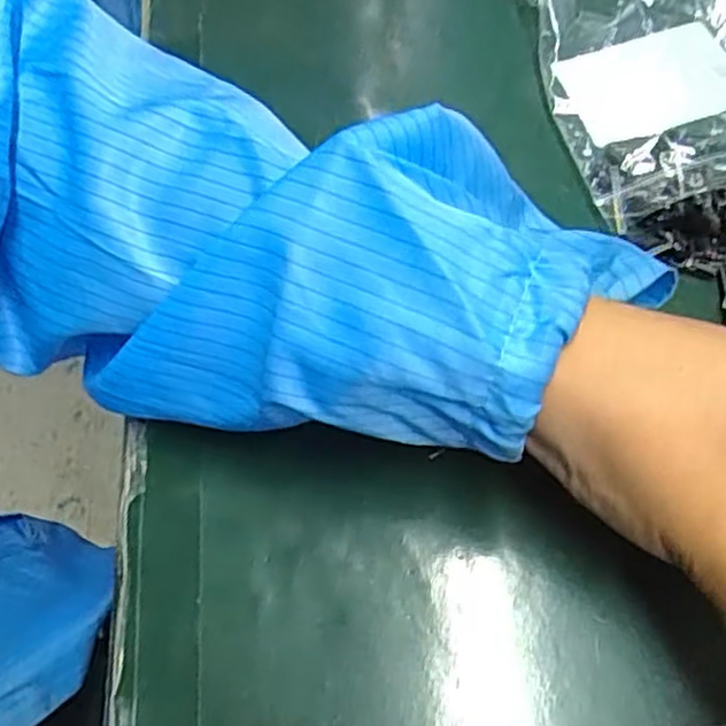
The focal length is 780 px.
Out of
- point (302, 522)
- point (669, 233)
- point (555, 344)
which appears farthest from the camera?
point (669, 233)

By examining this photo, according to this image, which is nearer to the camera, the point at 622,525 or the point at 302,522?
the point at 622,525

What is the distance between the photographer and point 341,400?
20.8 cm

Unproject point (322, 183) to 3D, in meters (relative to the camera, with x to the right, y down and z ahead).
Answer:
(-0.010, -0.045, 0.205)

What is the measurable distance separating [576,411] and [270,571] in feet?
0.352

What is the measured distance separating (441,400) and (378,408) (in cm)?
2.0

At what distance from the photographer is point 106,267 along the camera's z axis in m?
0.242

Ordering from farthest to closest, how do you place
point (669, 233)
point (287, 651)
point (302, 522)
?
point (669, 233)
point (302, 522)
point (287, 651)

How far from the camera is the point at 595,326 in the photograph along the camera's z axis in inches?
7.57

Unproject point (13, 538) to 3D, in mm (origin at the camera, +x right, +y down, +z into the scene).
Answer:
(-192, 97, 434)

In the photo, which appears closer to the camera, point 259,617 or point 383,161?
point 383,161

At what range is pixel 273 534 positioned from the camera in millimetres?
243

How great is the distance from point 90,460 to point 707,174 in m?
0.961

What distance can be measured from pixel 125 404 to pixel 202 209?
0.067 metres

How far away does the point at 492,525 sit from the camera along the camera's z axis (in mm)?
259

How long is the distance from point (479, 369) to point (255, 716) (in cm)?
11.7

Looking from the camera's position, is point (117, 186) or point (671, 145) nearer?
point (117, 186)

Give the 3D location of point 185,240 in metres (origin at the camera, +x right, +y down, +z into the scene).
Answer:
(-0.051, -0.035, 0.235)

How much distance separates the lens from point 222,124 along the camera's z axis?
0.238 m

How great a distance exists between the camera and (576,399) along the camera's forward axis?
0.185 metres

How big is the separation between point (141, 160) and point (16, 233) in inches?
2.02

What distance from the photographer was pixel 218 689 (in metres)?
0.218

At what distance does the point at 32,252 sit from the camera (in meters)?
0.255
